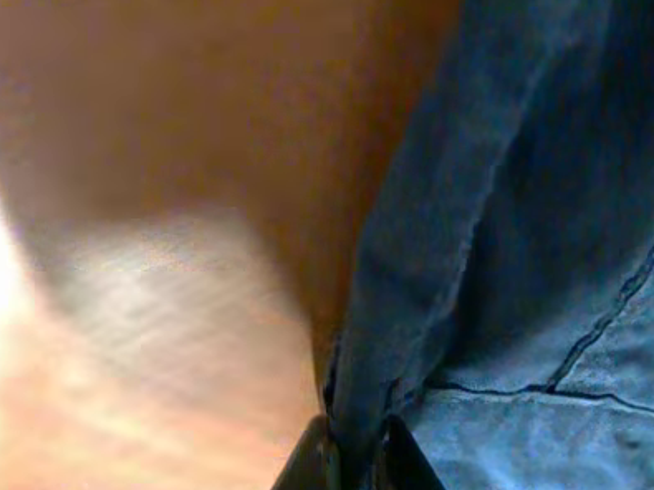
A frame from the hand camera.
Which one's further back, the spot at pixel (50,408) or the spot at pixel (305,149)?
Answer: spot at pixel (50,408)
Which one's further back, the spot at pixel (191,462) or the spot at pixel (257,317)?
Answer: spot at pixel (191,462)
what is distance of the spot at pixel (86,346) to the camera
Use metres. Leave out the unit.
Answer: 0.081
